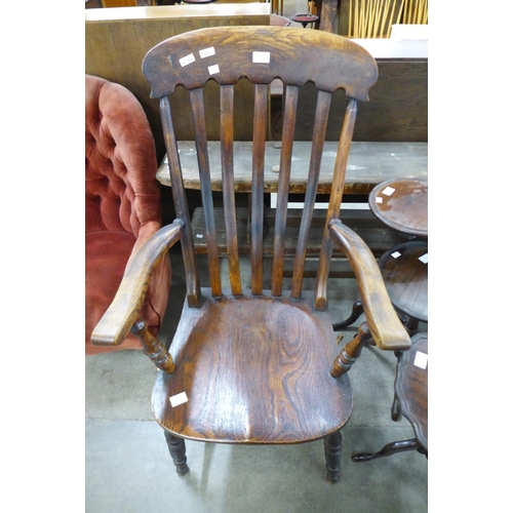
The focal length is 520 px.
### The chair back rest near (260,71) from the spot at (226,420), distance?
0.79m.

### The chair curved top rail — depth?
1.17m.

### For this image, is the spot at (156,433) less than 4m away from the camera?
Yep.

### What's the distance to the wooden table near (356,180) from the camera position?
1.56m.

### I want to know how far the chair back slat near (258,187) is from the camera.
1.29m.

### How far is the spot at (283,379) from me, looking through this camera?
1.25m.

